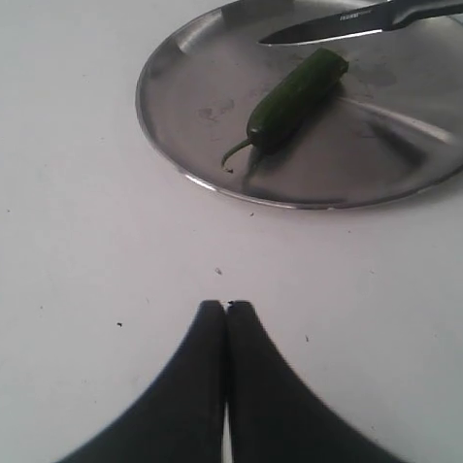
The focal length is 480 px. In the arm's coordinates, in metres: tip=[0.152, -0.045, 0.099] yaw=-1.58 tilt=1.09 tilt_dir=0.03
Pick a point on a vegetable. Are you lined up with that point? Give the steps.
Vegetable: at (281, 113)
Going straight down, the gripper lands at: (243, 457)
Error right in the picture ~ 0.032 m
Error up in the picture ~ 0.205 m
Picture right, in the arm's axes = (cos(yaw), sin(yaw)) = (cos(-1.58), sin(-1.58)) = (-0.009, -1.000)
Picture up, in the arm's axes = (-sin(yaw), cos(yaw)) = (1.000, -0.009)
Move = error right * picture right + error up * picture up = 0.032 * (-0.009, -1.000) + 0.205 * (1.000, -0.009) = (0.205, -0.034) m
New position = tip + move = (0.152, -0.045) + (0.205, -0.034) = (0.357, -0.079) m
Length of the move = sqrt(0.205**2 + (-0.034)**2) = 0.208 m
Lined up (within 0.02 m)? 0.208 >= 0.02, so no
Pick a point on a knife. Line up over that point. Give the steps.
Knife: at (355, 25)
Going straight down, the gripper lands at: (243, 457)
Error right in the picture ~ 0.095 m
Error up in the picture ~ 0.291 m
Picture right, in the arm's axes = (cos(yaw), sin(yaw)) = (cos(-1.58), sin(-1.58)) = (-0.009, -1.000)
Picture up, in the arm's axes = (-sin(yaw), cos(yaw)) = (1.000, -0.009)
Move = error right * picture right + error up * picture up = 0.095 * (-0.009, -1.000) + 0.291 * (1.000, -0.009) = (0.290, -0.098) m
New position = tip + move = (0.152, -0.045) + (0.290, -0.098) = (0.442, -0.143) m
Length of the move = sqrt(0.290**2 + (-0.098)**2) = 0.306 m
Lined up before the move (within 0.02 m)? 0.306 >= 0.02, so no
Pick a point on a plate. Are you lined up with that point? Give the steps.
Plate: at (418, 106)
Going straight down, the gripper lands at: (243, 457)
Error right in the picture ~ 0.132 m
Error up in the picture ~ 0.227 m
Picture right, in the arm's axes = (cos(yaw), sin(yaw)) = (cos(-1.58), sin(-1.58)) = (-0.009, -1.000)
Picture up, in the arm's axes = (-sin(yaw), cos(yaw)) = (1.000, -0.009)
Move = error right * picture right + error up * picture up = 0.132 * (-0.009, -1.000) + 0.227 * (1.000, -0.009) = (0.226, -0.134) m
New position = tip + move = (0.152, -0.045) + (0.226, -0.134) = (0.378, -0.179) m
Length of the move = sqrt(0.226**2 + (-0.134)**2) = 0.263 m
Lined up (within 0.02 m)? 0.263 >= 0.02, so no
